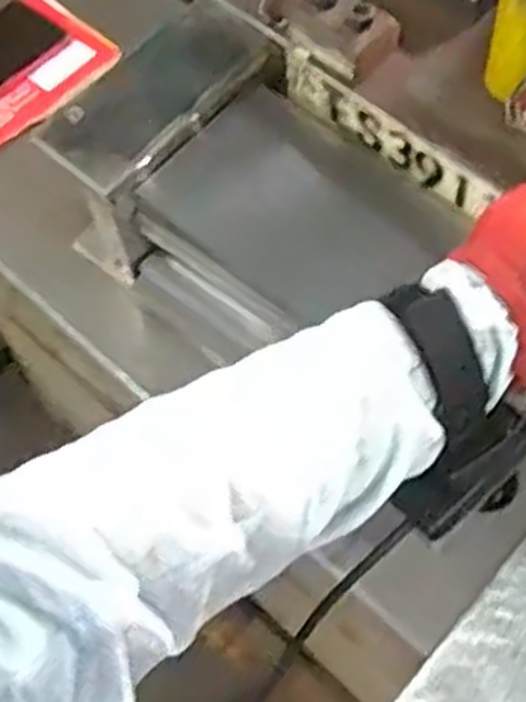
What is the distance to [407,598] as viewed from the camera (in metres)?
0.590

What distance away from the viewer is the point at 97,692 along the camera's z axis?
33.4cm

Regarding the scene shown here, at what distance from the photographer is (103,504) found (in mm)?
334

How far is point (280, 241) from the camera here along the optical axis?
66.0 cm

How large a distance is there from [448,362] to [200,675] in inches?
40.95

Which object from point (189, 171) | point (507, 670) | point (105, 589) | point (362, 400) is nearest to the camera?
point (105, 589)

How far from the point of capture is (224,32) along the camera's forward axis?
64.1cm

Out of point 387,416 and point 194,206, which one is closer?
point 387,416

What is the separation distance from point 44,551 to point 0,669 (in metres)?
0.040

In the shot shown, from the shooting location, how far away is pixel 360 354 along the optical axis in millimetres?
372

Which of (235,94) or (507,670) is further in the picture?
(235,94)

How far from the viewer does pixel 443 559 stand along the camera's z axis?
23.64 inches

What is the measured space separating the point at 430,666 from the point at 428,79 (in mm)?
368

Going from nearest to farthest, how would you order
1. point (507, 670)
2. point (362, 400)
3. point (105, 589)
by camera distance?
1. point (105, 589)
2. point (362, 400)
3. point (507, 670)

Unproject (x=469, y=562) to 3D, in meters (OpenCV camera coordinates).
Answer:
(0.130, 0.131, 0.599)

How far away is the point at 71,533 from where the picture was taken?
32.6 centimetres

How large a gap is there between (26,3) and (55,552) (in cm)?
63.5

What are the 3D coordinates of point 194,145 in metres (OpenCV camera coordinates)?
(-0.046, -0.137, 0.624)

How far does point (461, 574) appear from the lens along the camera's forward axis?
59.7cm

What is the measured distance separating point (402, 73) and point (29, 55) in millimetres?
357

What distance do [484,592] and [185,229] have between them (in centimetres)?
29.9

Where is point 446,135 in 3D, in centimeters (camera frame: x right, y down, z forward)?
(12.3, -14.4, 61.3)

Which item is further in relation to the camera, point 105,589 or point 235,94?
point 235,94
